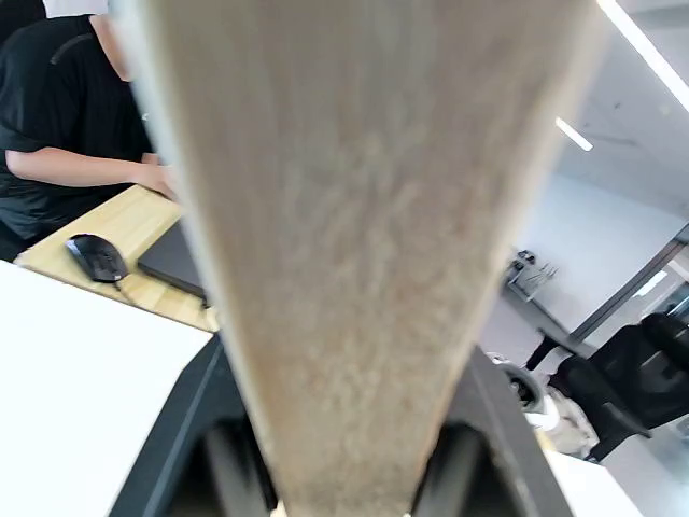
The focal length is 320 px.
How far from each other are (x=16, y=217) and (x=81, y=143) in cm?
22.7

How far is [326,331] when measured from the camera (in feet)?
0.148

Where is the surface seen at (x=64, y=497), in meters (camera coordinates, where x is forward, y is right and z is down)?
(0.283, -0.245, 0.204)

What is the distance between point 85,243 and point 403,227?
0.638 metres

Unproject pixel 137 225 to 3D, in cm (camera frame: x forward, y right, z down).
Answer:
(67.7, -42.3, -8.4)

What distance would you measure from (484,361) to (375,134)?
5.0 cm

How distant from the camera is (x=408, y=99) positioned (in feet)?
0.108

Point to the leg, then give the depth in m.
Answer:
(345,214), 0.038 m

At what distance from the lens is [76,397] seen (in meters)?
0.353

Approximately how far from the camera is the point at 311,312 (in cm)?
4.4

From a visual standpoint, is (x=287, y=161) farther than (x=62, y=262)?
No

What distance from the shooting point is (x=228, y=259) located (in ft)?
0.132

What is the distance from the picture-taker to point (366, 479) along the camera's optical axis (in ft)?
0.199

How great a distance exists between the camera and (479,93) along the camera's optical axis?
0.108 ft

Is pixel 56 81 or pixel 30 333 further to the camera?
pixel 56 81

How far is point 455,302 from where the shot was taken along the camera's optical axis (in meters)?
0.043

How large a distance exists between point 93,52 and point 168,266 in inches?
23.31

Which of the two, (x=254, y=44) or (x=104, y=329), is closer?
(x=254, y=44)
